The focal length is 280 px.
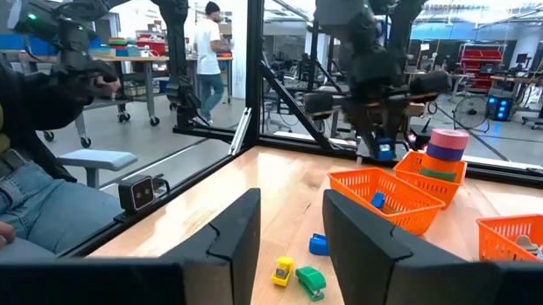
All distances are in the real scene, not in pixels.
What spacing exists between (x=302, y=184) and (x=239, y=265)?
52.7 cm

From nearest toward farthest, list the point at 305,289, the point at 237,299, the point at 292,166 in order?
the point at 237,299 < the point at 305,289 < the point at 292,166

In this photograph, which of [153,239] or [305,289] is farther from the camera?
[153,239]

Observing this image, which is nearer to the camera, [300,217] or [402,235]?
[402,235]

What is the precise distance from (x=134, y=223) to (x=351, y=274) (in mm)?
433

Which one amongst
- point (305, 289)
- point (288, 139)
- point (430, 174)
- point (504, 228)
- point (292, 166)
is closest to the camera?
point (305, 289)

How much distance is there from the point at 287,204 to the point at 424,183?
0.823ft

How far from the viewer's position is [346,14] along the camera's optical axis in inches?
13.53

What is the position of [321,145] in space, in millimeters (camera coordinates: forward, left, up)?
(756, -133, 19)

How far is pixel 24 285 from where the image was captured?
0.03 m

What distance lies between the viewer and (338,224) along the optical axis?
3.47 inches

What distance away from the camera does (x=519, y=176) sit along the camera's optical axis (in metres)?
0.62

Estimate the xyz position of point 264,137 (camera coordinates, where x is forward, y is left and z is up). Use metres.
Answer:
(0.838, 0.020, 0.044)

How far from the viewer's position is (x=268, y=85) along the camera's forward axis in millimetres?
845

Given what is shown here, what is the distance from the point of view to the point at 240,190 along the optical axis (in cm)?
55.0

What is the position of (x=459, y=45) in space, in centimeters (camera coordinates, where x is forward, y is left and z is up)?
(394.5, -261.3, 148.7)

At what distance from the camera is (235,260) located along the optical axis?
2.36 inches

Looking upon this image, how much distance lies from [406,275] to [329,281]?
30.8 centimetres

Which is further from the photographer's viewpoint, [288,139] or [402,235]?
[288,139]

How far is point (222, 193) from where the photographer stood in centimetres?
53.5

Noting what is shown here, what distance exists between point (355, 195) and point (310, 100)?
0.17 metres

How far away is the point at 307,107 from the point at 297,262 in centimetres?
21.0

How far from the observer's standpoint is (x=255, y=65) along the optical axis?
77.0cm
